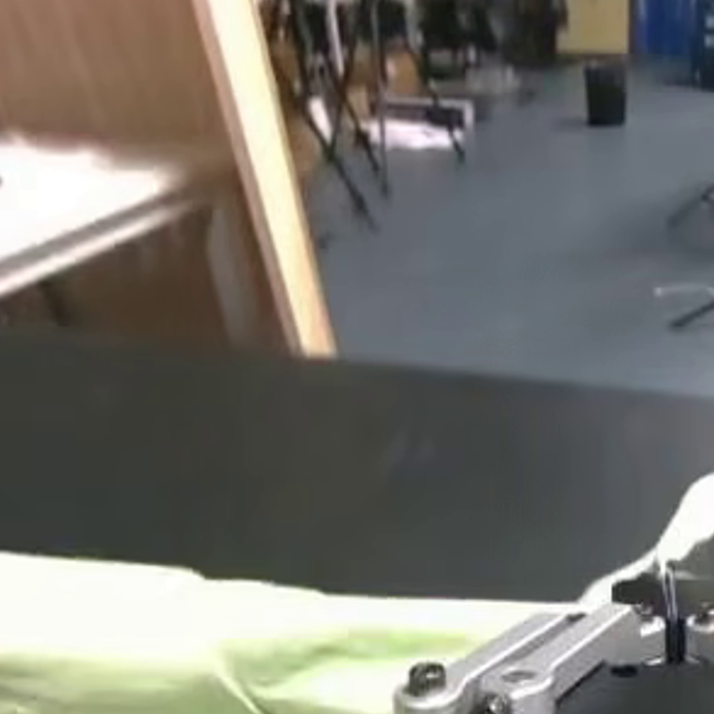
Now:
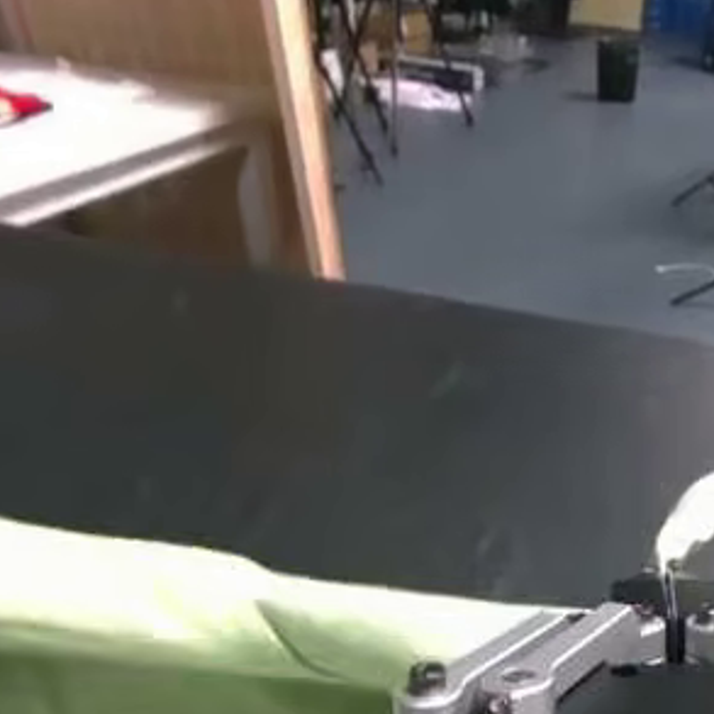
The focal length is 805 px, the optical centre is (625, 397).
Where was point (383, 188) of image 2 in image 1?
[375, 233]
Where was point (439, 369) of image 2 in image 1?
[379, 449]
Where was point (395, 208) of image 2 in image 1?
[389, 250]
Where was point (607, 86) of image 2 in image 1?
[597, 111]
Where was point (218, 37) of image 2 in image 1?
[182, 96]
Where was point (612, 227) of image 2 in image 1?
[609, 253]
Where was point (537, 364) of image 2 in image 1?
[489, 435]
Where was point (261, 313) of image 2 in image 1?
[189, 397]
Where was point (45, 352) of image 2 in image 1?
out of view
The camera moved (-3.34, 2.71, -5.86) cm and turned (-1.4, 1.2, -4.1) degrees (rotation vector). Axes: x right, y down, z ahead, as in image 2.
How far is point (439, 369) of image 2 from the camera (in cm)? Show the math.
Match in image 1: (379, 449)
Lens distortion: small
With the camera's turn undone = (379, 449) rotated by (1.4, -1.2, 4.1) degrees = (358, 411)
Parallax in x = 358 - 439 = -81 px
Pixels from centre = 358 - 625 = -267 px
Depth = (focal length × move right - pixels from centre × move ahead) / parallax = (805 × (-3.34) - (-267) × (-5.86)) / (-81) = (-2688.7 - 1564.62) / (-81) = -4253.32 / (-81) = 52.5 cm
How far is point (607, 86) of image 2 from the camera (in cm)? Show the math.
Match in image 1: (597, 111)
Lens distortion: small
With the camera's turn undone = (597, 111) rotated by (1.4, -1.2, 4.1) degrees = (601, 87)
Parallax in x = 601 - 607 = -6 px, too small to triangulate
Estimated depth ≈ 499.1 cm
